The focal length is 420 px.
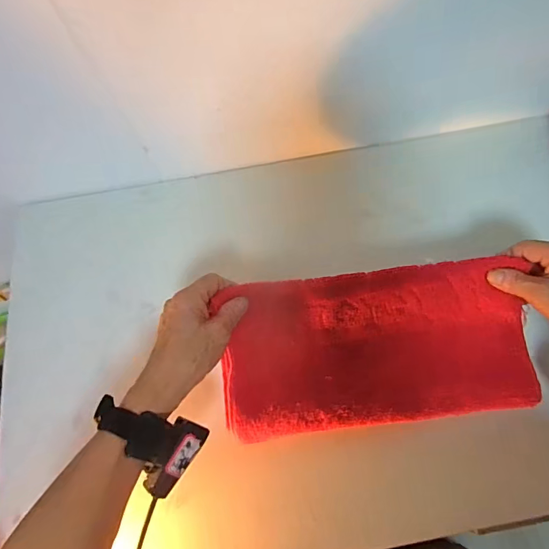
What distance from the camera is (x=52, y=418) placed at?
485 mm

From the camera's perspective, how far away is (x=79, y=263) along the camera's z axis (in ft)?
1.842

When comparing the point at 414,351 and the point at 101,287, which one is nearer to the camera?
the point at 414,351

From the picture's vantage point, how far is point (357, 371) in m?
0.438

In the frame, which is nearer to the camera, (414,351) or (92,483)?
(92,483)

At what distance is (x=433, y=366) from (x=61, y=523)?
349 millimetres

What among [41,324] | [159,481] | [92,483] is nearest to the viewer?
[92,483]

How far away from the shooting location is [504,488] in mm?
453

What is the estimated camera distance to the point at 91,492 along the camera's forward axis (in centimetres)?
30.3

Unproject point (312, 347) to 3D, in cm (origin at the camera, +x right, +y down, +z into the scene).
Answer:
(4.4, 8.3, 44.5)

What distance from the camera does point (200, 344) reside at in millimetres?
383

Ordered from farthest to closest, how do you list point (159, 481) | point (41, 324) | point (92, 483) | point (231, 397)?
point (41, 324), point (231, 397), point (159, 481), point (92, 483)

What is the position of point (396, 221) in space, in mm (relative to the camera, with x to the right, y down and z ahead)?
(168, -66, 555)

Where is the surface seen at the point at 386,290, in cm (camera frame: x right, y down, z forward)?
(12.5, 2.1, 44.4)

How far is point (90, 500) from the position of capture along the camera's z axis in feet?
0.984

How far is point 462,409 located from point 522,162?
0.360 metres

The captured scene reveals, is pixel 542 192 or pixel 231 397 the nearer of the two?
pixel 231 397

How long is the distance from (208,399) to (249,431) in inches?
2.88

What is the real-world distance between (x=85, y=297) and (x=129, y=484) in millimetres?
278

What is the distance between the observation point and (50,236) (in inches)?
22.16

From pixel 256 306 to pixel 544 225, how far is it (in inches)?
15.86

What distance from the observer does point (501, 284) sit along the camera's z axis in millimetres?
407

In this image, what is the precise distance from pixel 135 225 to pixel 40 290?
13.8cm
